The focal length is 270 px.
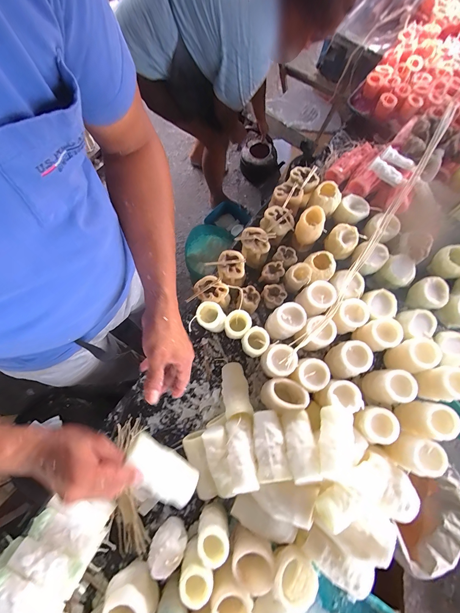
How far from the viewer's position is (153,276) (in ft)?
1.247

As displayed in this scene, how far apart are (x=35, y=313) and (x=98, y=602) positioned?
22.04 inches

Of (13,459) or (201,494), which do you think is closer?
(13,459)

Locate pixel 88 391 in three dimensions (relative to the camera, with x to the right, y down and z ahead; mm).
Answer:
(-504, 302, 959)

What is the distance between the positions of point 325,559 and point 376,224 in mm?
668

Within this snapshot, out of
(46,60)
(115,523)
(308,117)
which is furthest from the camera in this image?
(308,117)

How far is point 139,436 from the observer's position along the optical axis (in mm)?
413

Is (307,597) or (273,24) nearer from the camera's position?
(307,597)

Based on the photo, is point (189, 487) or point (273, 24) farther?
point (273, 24)

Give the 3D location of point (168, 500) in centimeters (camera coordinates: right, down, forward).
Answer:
(-9.0, 28.7, 39.6)

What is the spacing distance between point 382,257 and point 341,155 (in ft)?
1.040

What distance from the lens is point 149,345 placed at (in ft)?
1.198

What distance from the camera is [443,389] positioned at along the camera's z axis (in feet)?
1.669

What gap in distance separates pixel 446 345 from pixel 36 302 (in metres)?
0.730

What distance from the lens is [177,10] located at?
2.409 feet

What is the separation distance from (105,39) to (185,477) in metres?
0.521

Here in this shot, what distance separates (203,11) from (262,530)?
3.910 feet

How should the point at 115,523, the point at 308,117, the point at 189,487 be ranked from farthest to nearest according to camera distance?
the point at 308,117, the point at 115,523, the point at 189,487

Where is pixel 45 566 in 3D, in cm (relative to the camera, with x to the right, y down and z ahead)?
(-26.3, 37.2, 38.3)

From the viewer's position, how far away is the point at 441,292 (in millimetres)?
600

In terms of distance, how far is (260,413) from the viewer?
1.646 feet

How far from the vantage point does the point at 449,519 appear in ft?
2.229

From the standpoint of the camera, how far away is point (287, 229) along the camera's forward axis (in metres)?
0.616
